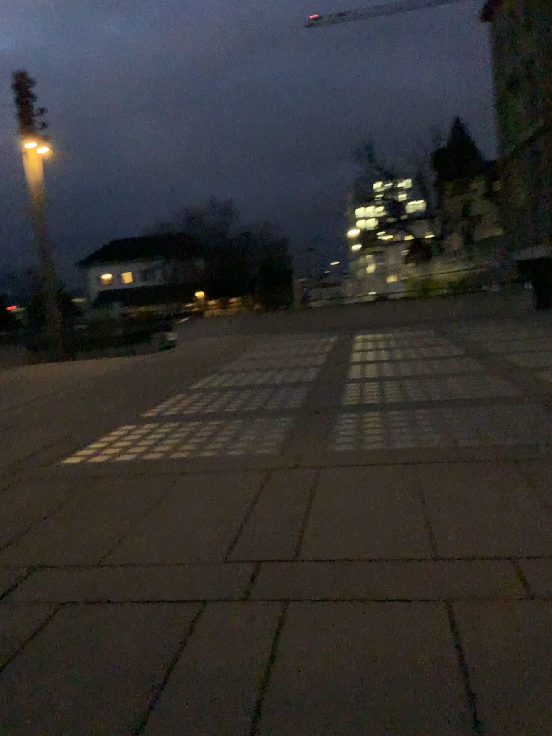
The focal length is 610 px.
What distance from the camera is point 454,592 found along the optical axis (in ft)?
9.28

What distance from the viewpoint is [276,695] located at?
222 cm

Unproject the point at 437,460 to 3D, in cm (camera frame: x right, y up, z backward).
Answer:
(128, -79, -482)

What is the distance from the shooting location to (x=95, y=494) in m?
4.69

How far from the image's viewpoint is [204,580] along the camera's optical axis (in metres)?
3.14

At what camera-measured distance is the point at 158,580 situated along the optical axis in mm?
3186

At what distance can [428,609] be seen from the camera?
270cm

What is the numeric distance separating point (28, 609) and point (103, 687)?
0.85 meters

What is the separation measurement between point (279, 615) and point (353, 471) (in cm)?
207

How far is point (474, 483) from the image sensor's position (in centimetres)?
422

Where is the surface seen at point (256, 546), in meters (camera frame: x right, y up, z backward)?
(-0.11, -1.07, -3.52)

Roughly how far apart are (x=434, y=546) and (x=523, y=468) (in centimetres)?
147

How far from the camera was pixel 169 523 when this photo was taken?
3.99 metres

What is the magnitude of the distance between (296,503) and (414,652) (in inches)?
70.6

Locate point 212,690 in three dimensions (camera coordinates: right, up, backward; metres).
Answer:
(-0.23, -1.22, -2.28)

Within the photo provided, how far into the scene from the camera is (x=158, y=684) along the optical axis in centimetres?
234
